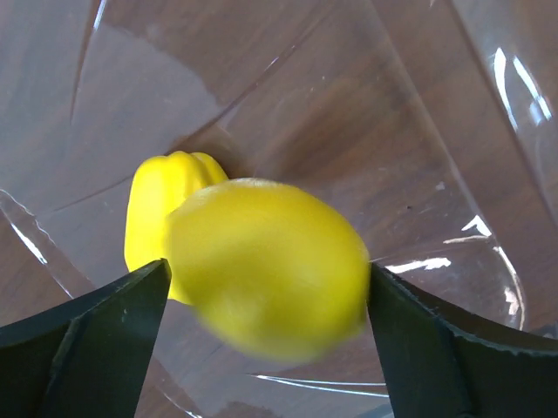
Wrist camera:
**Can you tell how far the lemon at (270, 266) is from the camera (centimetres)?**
11.9 cm

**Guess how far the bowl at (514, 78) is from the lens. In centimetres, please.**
19.3 cm

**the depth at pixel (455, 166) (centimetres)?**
21.4 cm

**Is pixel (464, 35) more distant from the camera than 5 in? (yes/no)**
yes

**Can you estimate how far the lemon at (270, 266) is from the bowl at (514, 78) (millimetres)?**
182 mm

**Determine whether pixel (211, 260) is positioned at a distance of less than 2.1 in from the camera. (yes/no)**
no

